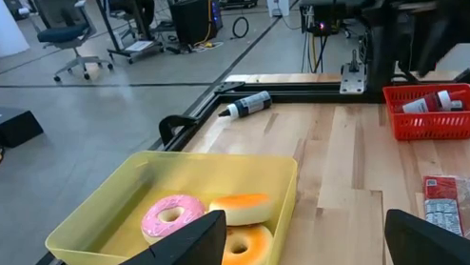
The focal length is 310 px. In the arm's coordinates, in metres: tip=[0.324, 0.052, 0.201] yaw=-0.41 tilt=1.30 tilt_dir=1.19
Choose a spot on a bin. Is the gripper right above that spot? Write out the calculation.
Bin: pixel (88, 242)
Where the gripper would land: below the picture
Offset right in the picture ≈ -0.273 m
Offset up in the picture ≈ 0.175 m
Picture right, in the arm's axes = (cos(yaw), sin(yaw)) = (cos(-0.41), sin(-0.41)) = (0.917, -0.399)
Picture up, in the arm's axes = (-sin(yaw), cos(yaw)) = (0.399, 0.917)
Move = offset right * picture right + offset up * picture up = -0.273 * (0.917, -0.399) + 0.175 * (0.399, 0.917) = (-0.181, 0.269) m
Goal = tip + move = (0.324, 0.052) + (-0.181, 0.269) = (0.143, 0.321) m
Distance to move = sqrt((-0.181)^2 + 0.269^2) = 0.324 m
Lined up (within 0.02 m)? 0.324 >= 0.02, so no
